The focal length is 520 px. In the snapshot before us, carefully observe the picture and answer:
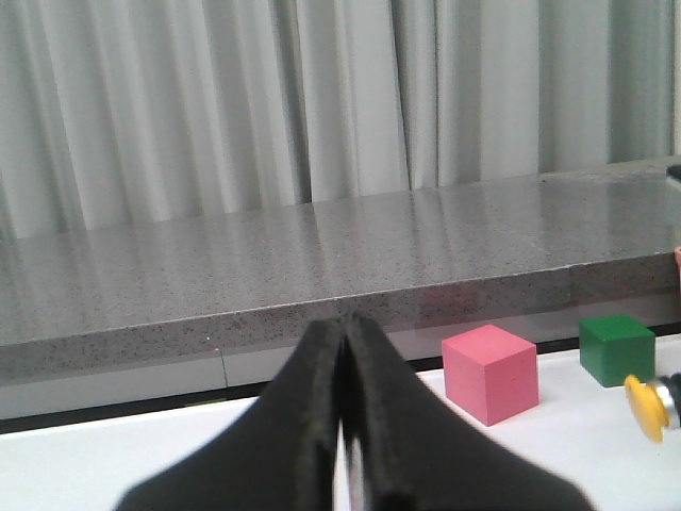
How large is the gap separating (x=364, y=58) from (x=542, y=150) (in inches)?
18.07

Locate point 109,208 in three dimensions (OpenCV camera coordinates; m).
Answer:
(-0.526, -0.054, 1.189)

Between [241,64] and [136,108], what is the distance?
0.243 meters

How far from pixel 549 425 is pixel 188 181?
0.956 m

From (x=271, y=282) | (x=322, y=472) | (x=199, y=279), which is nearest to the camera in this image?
(x=322, y=472)

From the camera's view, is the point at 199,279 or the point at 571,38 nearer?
the point at 199,279

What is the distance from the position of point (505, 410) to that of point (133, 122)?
38.93 inches

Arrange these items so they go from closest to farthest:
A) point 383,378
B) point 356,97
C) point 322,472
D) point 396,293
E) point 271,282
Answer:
point 322,472
point 383,378
point 396,293
point 271,282
point 356,97

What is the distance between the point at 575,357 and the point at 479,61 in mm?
808

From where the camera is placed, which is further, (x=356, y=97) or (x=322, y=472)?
(x=356, y=97)

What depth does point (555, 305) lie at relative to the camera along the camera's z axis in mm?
564

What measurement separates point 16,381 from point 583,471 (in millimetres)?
543

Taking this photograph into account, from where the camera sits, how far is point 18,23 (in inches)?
43.75

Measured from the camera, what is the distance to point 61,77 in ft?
3.623

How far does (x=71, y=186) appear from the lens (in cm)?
118.2

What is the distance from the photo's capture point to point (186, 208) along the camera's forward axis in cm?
120.1

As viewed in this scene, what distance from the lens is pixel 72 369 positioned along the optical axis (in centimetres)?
54.9

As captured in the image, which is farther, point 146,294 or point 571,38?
point 571,38

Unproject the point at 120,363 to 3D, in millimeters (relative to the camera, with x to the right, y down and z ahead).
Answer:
(-231, 138, 551)

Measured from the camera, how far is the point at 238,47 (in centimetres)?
114.3

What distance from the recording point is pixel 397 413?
7.6 centimetres

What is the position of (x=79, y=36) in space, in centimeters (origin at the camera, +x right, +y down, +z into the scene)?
(-55.6, -41.4, 111.8)

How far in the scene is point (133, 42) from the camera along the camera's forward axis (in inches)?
42.95
